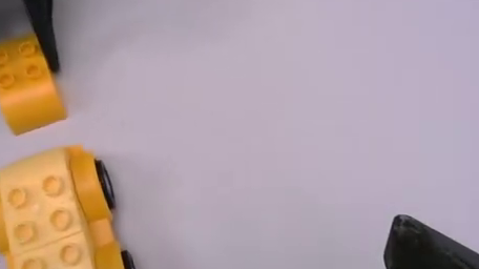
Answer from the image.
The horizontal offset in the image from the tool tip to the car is 55 mm to the left.
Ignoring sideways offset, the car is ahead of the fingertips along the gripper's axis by 57 mm.
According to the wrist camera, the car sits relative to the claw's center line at 64 mm down.
